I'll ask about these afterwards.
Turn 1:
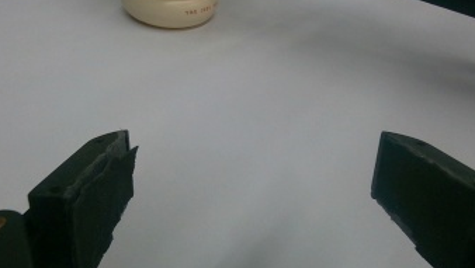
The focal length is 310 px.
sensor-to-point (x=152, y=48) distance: 28.1 cm
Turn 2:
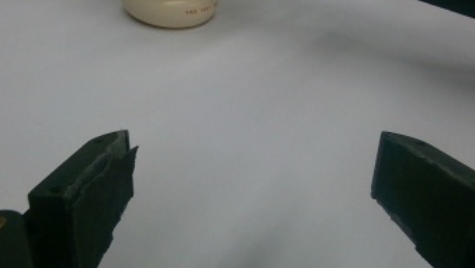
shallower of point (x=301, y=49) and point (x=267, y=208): point (x=267, y=208)
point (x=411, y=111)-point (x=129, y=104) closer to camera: point (x=129, y=104)
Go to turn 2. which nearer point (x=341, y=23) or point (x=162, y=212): point (x=162, y=212)
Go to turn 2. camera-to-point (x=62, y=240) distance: 6.2 cm
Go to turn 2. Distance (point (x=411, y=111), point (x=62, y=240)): 29.4 cm
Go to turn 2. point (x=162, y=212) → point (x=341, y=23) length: 33.9 cm
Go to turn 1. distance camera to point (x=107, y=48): 26.9 cm
